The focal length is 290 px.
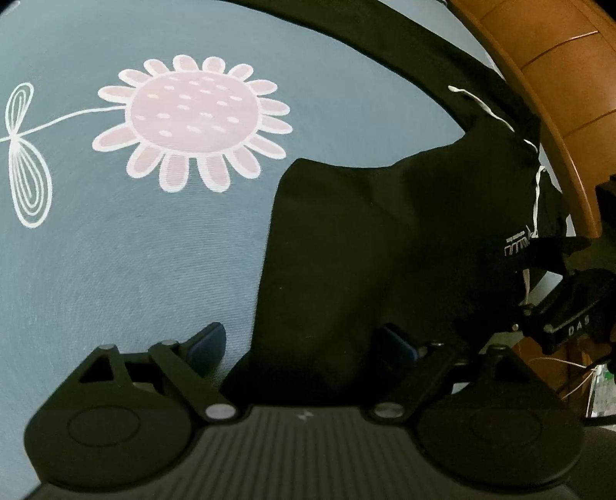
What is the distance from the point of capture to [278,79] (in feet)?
0.670

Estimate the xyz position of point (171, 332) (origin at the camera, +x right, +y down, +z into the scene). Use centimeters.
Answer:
(-7.0, 3.6, 13.1)

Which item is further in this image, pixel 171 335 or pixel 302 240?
pixel 302 240

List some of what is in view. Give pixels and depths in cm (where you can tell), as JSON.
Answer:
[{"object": "orange-brown wooden floor", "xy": [558, 77]}, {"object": "white drawstring", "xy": [485, 106], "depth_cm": 36.0}, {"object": "large pink flower", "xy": [192, 119], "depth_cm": 16.3}, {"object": "blue cover", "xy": [115, 250], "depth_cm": 12.7}, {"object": "black garment", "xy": [385, 239]}]

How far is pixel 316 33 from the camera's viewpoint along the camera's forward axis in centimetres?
24.8

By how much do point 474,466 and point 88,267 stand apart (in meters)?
0.173

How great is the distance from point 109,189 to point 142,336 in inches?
3.33

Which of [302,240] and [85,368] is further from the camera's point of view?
[302,240]

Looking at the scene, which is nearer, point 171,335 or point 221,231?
point 171,335

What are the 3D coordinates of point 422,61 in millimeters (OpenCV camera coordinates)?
(171, -303, 331)

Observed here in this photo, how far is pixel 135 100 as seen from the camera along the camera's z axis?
0.147 m

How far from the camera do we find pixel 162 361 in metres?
0.085

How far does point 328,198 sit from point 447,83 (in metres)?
0.345

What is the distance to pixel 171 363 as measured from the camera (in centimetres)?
8.5

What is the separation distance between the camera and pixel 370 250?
0.600ft

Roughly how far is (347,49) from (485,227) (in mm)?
252

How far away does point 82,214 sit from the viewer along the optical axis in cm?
12.1

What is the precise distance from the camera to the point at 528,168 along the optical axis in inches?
15.06
